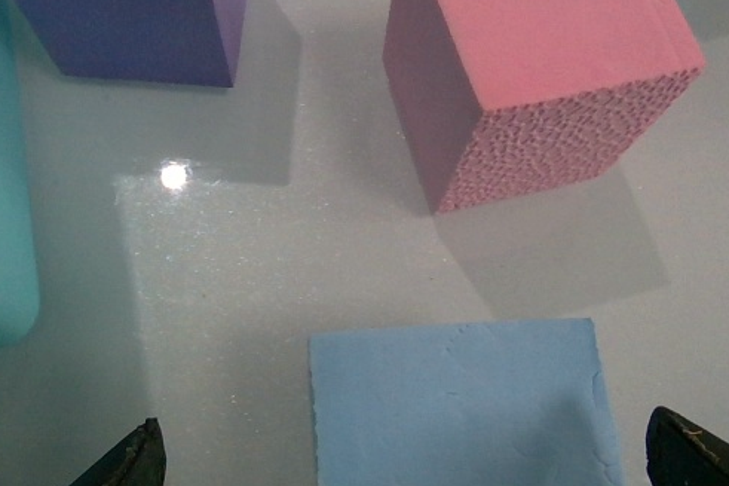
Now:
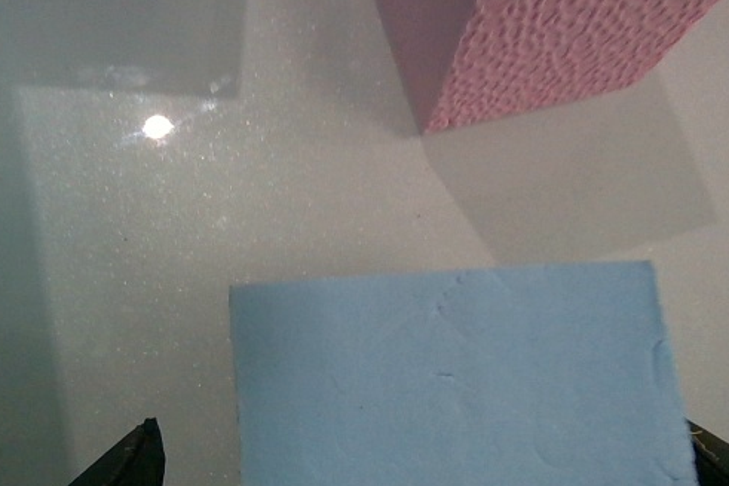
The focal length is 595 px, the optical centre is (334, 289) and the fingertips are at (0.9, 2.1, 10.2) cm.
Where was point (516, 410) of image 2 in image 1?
[500, 418]
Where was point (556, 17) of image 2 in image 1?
[531, 139]
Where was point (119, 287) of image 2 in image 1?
[199, 334]
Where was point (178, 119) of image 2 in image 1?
[242, 202]
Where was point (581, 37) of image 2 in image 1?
[551, 149]
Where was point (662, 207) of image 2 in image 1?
[625, 269]
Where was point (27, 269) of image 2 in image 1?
[127, 320]
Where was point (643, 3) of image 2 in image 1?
[595, 128]
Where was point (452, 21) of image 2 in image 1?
[455, 143]
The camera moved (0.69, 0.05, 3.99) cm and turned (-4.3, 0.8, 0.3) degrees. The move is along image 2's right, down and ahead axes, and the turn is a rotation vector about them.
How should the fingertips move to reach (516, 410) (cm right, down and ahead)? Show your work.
In image 1: (500, 418)
Lens distortion: small
Without the rotation = (500, 418) rotated by (4.3, -0.8, -0.3) degrees = (489, 371)
Disparity in y = 371 - 410 = -39 px
Pixels from centre = 371 - 289 = 82 px
Depth = (focal length * move down - pixels from centre * move ahead) / disparity = (595 * 0.05 - 82 * 3.99) / (-39) = (29.75 - 327.18) / (-39) = -297.43 / (-39) = 7.6 cm
Right of the camera = (x - centre x) * depth / focal length = (516 - 334) * 7.6 / 595 = 2.3 cm
Down from the camera = (y - centre y) * depth / focal length = (410 - 289) * 7.6 / 595 = 1.5 cm
Offset = (right, down, depth) - fingertips = (2.3, 1.5, 7.6) - (0.9, 2.1, 10.2) = (1.4, -0.6, -2.6) cm
Between the fingers? no
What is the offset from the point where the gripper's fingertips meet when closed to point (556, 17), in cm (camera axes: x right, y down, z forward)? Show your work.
In image 1: (531, 139)
Lens distortion: small
Without the rotation = (531, 139) rotated by (4.3, -0.8, -0.3) degrees = (525, 90)
Disparity in y = 90 - 17 = 73 px
Pixels from centre = 90 - 289 = -199 px
Depth = (focal length * move down - pixels from centre * move ahead) / disparity = (595 * 0.05 - (-199) * 3.99) / 73 = (29.75 - (-794.01)) / 73 = 823.76 / 73 = 11.3 cm
Right of the camera = (x - centre x) * depth / focal length = (556 - 334) * 11.3 / 595 = 4.2 cm
Down from the camera = (y - centre y) * depth / focal length = (17 - 289) * 11.3 / 595 = -5.2 cm
Offset = (right, down, depth) - fingertips = (4.2, -5.2, 11.3) - (0.9, 2.1, 10.2) = (3.3, -7.3, 1.1) cm
Between the fingers? no
